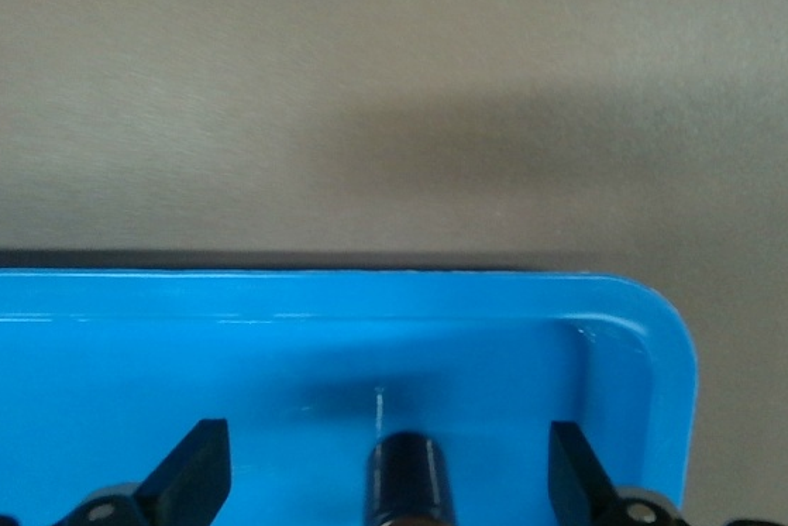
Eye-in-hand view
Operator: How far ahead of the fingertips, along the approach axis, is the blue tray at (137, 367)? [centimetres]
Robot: I'd say 2.3 centimetres.
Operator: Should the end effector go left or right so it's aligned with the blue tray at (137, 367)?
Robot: That's left.
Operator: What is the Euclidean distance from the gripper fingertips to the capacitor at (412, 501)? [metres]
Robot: roughly 0.015 metres
